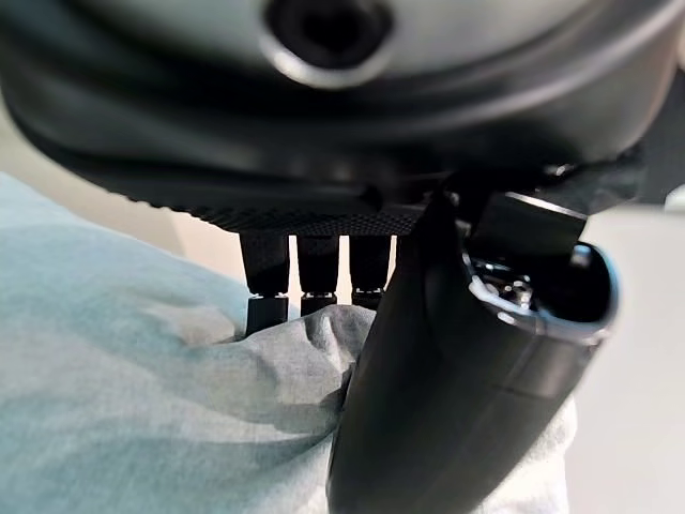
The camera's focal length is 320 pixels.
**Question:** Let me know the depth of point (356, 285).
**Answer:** 13.9 centimeters

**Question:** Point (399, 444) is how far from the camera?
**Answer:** 8.2 centimeters

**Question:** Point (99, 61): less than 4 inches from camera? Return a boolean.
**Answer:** True

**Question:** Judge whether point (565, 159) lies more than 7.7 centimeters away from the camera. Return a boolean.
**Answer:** False

